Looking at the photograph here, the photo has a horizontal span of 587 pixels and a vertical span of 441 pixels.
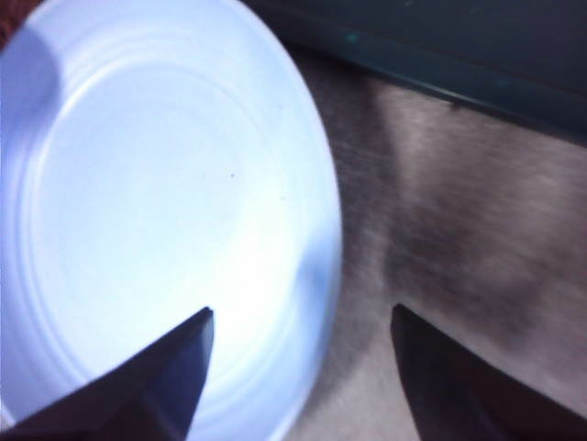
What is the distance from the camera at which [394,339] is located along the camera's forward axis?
4.47 inches

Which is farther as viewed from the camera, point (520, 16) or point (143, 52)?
point (143, 52)

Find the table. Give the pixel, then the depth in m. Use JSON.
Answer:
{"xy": [459, 239], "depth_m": 0.124}

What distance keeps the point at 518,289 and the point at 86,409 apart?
110 millimetres

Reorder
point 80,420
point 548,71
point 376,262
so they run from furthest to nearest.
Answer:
point 376,262
point 548,71
point 80,420

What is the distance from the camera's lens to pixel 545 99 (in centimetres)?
11.2

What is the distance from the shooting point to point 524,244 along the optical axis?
11.7 cm

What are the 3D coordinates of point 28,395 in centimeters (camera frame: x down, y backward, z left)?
(7.7, -18.1, 11.9)

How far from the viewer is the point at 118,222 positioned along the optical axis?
18.3cm

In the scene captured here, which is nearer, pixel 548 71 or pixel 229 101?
pixel 548 71

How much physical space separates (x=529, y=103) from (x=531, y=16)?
2.4 cm

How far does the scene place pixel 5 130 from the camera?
0.620 feet

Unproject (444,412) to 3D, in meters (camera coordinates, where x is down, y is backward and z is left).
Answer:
(0.040, -0.085, -0.029)

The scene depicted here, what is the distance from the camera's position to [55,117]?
7.57 inches

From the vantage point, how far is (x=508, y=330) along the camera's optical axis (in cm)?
11.9

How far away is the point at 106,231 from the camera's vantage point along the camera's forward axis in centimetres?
18.6

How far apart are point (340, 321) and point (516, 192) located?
67 mm

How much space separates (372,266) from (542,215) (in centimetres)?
5.1
